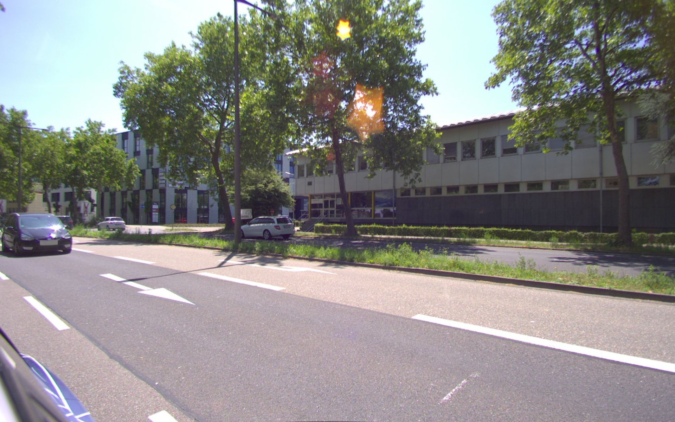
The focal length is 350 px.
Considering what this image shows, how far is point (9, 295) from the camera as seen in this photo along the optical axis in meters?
6.67

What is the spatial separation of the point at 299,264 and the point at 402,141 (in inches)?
586

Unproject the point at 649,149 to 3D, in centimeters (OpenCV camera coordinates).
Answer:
(1845, -341, 2037)

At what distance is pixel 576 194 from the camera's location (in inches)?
909

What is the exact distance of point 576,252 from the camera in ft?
44.4

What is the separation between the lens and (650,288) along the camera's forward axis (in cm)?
635

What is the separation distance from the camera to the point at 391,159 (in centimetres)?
2019

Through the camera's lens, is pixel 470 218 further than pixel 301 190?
No

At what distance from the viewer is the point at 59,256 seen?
45.8 feet

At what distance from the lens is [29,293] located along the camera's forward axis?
700cm

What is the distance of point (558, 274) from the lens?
25.2ft

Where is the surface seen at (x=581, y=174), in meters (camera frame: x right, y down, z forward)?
(16.02, -2.22, 22.53)

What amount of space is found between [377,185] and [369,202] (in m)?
5.04

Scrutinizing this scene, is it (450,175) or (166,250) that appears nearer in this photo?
(166,250)

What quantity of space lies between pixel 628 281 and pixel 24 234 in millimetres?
19735

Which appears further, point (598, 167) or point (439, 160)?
point (439, 160)

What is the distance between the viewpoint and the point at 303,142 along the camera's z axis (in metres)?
24.2

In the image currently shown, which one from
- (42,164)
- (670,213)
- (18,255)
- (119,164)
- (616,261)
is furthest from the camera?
(119,164)

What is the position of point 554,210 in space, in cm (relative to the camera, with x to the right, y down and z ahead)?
(1515, 7, 2391)

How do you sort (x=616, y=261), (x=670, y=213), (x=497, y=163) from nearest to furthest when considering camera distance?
(x=616, y=261) < (x=670, y=213) < (x=497, y=163)

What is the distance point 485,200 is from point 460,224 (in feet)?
8.66

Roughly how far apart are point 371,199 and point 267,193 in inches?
552

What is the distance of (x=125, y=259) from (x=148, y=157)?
6174cm
